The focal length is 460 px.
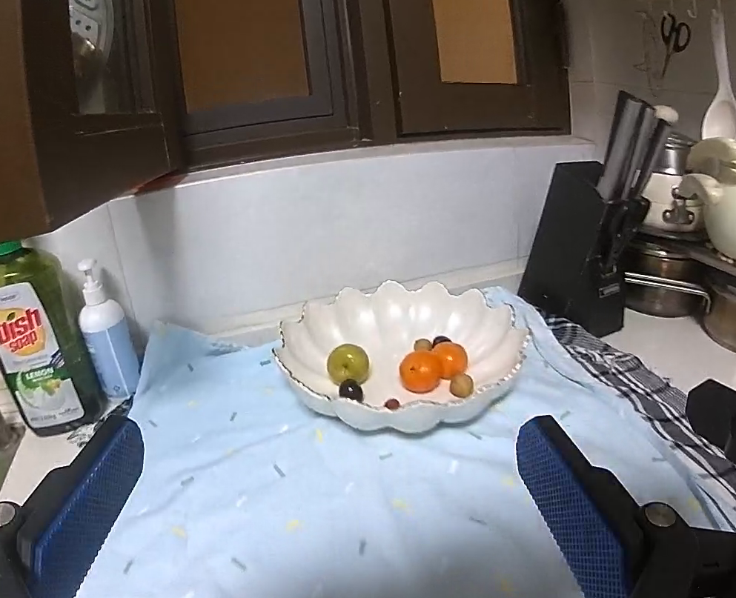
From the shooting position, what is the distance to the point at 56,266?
42.8 centimetres

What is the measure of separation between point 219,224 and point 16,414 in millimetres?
392

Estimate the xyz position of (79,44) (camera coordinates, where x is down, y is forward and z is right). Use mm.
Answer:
(-288, 377, -318)

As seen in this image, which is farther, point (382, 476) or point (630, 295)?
point (630, 295)

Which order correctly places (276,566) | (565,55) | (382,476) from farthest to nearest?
(565,55) > (382,476) > (276,566)

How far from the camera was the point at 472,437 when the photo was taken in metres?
0.43

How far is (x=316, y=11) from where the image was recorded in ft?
2.01

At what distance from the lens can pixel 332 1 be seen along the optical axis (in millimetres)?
609

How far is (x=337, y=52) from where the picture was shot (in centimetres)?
64.7

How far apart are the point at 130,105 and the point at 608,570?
1.785ft

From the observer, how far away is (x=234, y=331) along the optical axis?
0.60 m

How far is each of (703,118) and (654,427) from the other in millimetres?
482

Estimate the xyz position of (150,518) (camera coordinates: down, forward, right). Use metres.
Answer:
(0.197, 0.337, -0.189)

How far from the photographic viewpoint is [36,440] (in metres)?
0.43

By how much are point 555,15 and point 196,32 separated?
2.035 feet

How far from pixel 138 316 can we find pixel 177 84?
349 mm

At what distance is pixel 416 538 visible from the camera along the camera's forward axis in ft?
1.06

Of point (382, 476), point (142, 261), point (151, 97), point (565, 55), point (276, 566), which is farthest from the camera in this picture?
point (565, 55)

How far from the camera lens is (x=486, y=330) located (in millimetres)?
554

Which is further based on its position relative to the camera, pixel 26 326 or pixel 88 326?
pixel 88 326

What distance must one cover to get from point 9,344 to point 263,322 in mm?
337

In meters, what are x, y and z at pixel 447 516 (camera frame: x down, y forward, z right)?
(0.178, 0.342, 0.068)

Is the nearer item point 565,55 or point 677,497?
point 677,497
